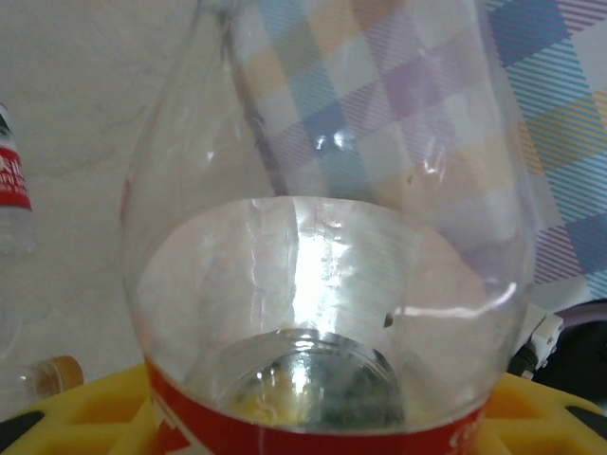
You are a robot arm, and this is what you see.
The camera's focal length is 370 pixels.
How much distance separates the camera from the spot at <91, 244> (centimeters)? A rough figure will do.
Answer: The camera sees the spot at <91, 244> at a depth of 38 cm.
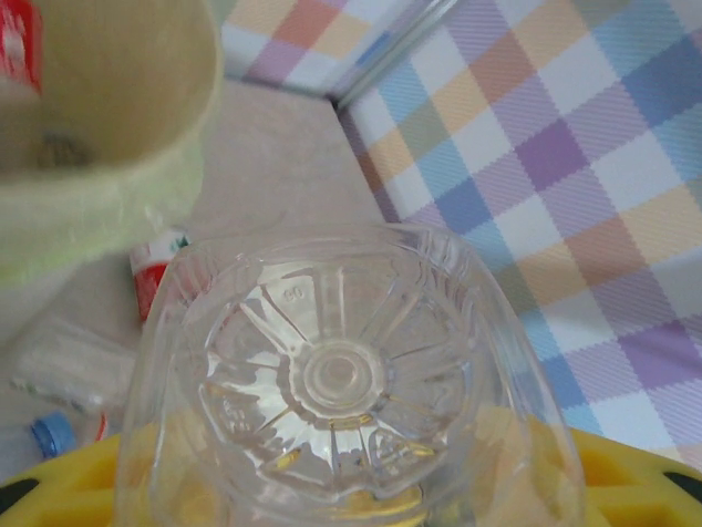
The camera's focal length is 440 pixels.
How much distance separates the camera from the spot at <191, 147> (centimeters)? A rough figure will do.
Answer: The camera sees the spot at <191, 147> at a depth of 21 cm.
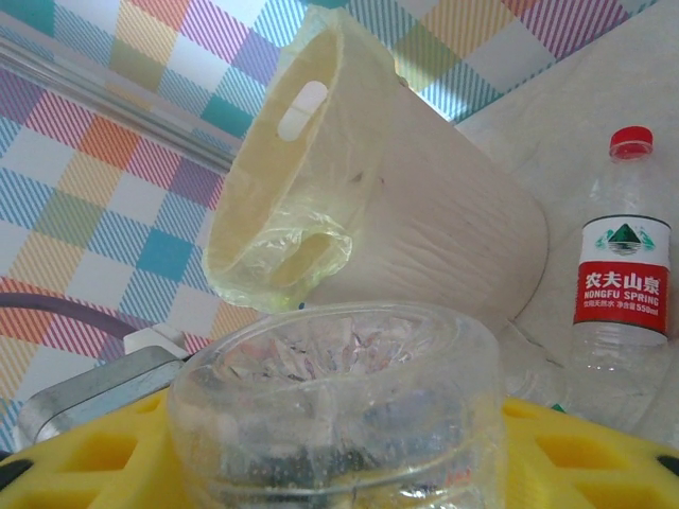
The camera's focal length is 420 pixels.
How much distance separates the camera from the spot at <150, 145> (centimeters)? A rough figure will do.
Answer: The camera sees the spot at <150, 145> at a depth of 85 cm.
